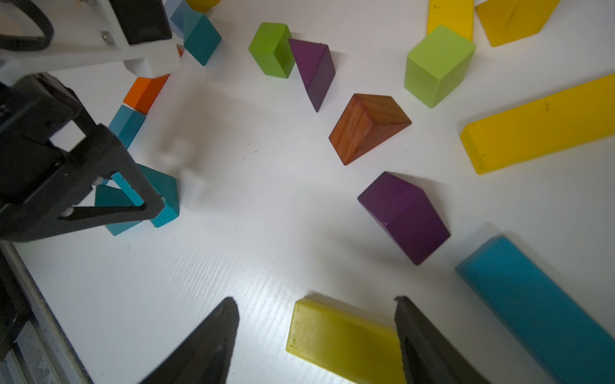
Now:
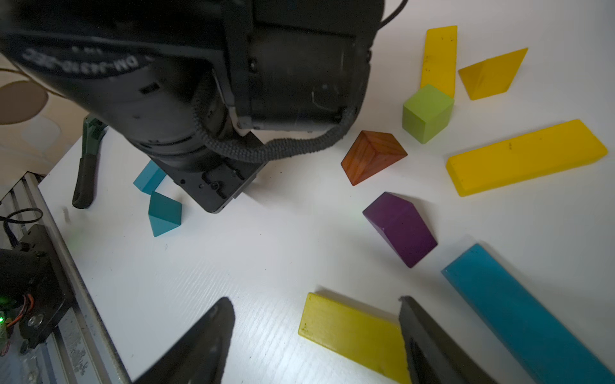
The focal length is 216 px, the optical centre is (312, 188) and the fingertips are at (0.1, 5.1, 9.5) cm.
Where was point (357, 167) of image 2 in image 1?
[349, 141]
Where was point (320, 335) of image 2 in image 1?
[312, 352]
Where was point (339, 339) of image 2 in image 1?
[332, 356]
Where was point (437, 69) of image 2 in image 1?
[449, 5]
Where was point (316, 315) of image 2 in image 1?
[307, 328]
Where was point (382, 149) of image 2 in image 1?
[381, 117]
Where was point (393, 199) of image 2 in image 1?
[395, 183]
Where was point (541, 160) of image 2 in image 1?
[588, 124]
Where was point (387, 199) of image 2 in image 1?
[387, 182]
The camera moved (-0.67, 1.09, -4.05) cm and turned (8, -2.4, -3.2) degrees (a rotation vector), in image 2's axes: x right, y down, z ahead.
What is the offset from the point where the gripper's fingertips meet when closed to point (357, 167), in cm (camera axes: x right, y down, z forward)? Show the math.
In image 1: (349, 141)
Lens distortion: small
Without the rotation = (349, 141) rotated by (-8, 2.4, 3.2) degrees = (359, 174)
Parallax in y = 174 - 167 = 7 px, too small to triangulate
Depth: about 20.3 cm
Right of the camera: about 4.2 cm
Down from the camera: about -1.8 cm
From the fingertips = (right, down, depth) - fingertips = (4.2, -1.8, 20.3) - (0.1, 5.1, 9.5) = (4.1, -6.9, 10.8) cm
Between the fingers? no
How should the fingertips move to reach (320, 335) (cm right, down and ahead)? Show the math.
In image 1: (312, 352)
Lens distortion: small
Without the rotation = (312, 352) rotated by (-8, 2.4, 3.2) degrees = (310, 406)
Parallax in y = 406 - 335 = 71 px
Pixels from centre = 406 - 188 = 218 px
Depth = (focal length * move down - pixels from centre * move ahead) / parallax = (216 * 1.09 - 218 * (-4.05)) / 71 = (235.44 - (-882.9)) / 71 = 1118.34 / 71 = 15.8 cm
Right of the camera: about 0.6 cm
Down from the camera: about 10.1 cm
From the fingertips = (right, down, depth) - fingertips = (0.6, 10.1, 15.8) - (0.1, 5.1, 9.5) = (0.5, 5.0, 6.3) cm
Between the fingers? no
